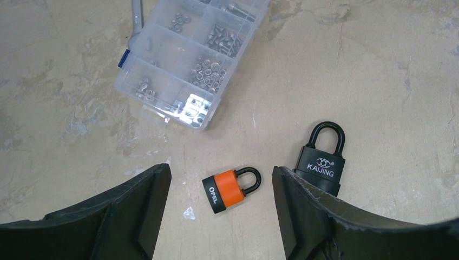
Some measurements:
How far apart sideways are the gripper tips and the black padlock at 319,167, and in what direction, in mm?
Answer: right by 110
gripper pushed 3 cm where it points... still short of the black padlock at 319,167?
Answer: Yes.
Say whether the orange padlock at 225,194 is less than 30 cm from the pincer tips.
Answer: Yes.
